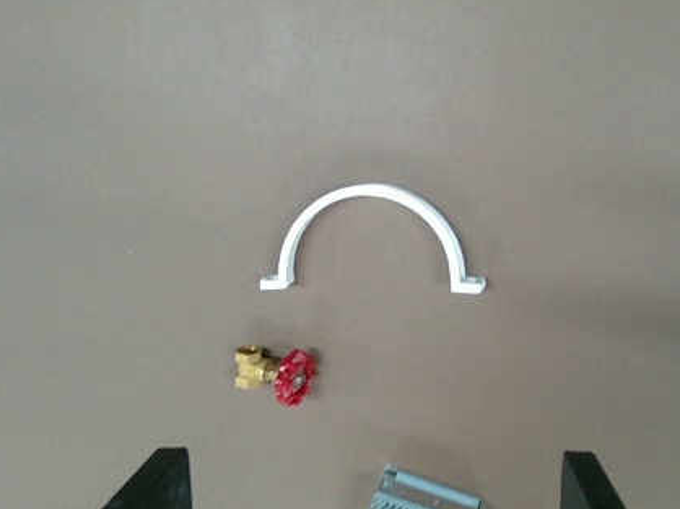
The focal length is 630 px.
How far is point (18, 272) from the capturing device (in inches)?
26.27

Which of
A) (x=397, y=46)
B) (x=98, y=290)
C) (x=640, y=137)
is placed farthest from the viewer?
(x=98, y=290)

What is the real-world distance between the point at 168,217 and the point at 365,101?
0.217 metres

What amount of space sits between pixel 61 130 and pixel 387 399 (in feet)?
1.302

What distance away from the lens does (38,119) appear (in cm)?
62.5

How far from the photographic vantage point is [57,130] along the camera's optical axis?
0.623 metres

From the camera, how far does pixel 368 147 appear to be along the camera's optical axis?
54.7 cm

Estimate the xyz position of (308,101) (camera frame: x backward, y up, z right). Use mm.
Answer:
(-553, 133, -26)

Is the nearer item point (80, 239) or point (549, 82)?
point (549, 82)

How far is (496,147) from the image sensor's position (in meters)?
0.518

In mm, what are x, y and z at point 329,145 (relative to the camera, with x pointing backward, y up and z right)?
(-556, 95, -8)

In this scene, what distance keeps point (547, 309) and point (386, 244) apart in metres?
0.153

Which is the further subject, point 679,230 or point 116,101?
point 116,101

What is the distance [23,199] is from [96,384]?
0.197 metres

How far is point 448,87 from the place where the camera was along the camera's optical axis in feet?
1.702

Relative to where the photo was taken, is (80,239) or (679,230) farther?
(80,239)

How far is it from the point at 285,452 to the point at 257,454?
0.029 metres

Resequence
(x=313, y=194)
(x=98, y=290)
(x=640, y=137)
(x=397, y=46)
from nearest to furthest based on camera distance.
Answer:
(x=640, y=137)
(x=397, y=46)
(x=313, y=194)
(x=98, y=290)

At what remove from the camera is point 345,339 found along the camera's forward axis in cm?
59.0

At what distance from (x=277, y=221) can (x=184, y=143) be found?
4.34 inches

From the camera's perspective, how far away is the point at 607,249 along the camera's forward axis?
20.11 inches

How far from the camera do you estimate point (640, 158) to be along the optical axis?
1.605ft

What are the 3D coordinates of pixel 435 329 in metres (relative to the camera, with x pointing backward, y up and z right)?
(-0.566, -0.068, 0.087)
